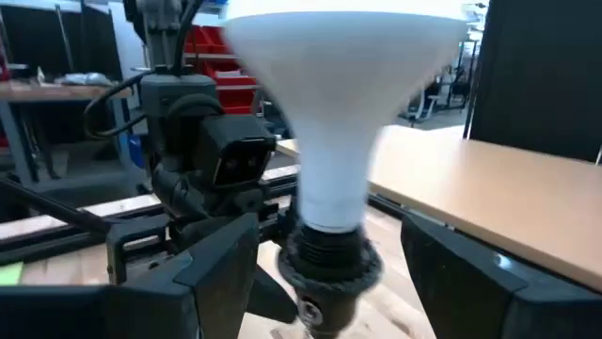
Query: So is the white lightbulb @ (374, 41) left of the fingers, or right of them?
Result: right
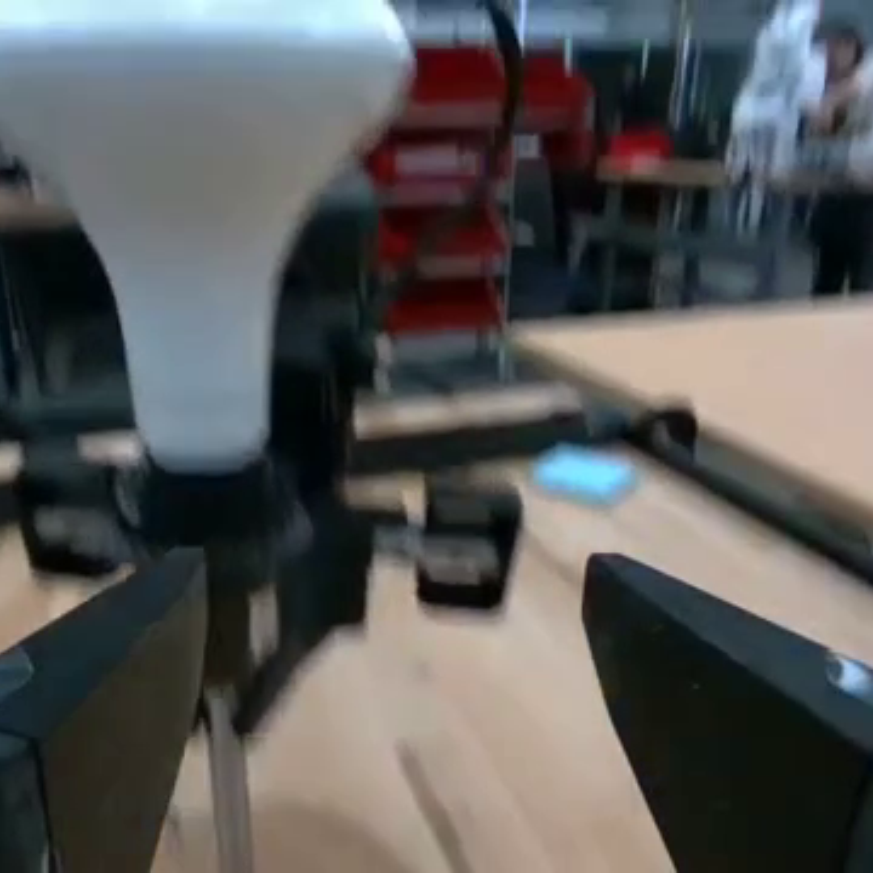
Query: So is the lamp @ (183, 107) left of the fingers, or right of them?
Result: left
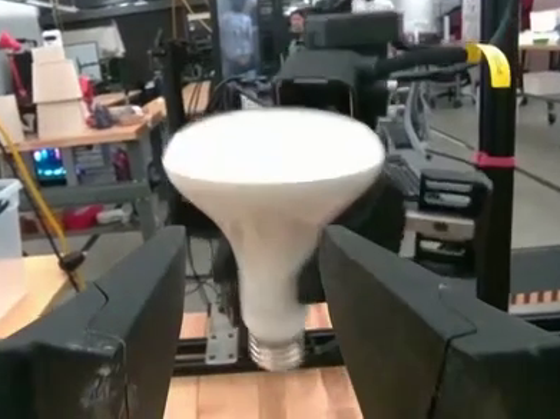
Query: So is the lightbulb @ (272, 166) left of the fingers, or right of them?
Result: right
